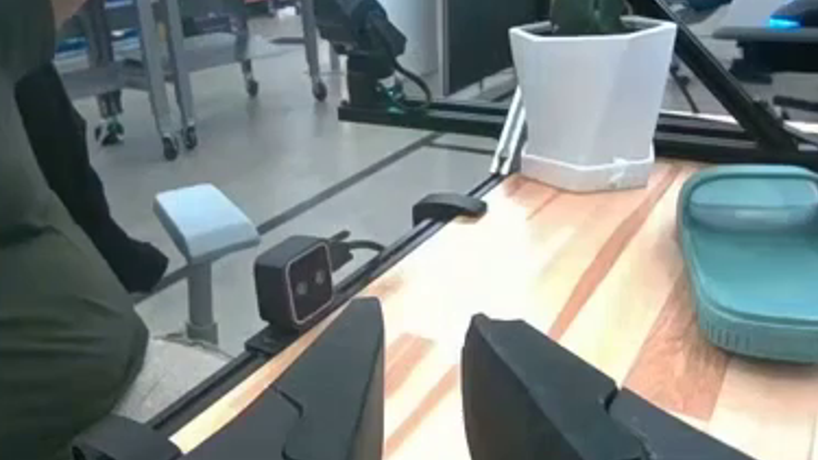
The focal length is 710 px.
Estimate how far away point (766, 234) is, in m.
0.489
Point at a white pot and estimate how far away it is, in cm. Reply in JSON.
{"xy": [592, 79], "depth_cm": 60.1}
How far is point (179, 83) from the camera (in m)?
3.483
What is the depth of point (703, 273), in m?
0.434
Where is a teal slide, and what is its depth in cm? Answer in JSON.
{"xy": [760, 212], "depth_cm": 51.1}
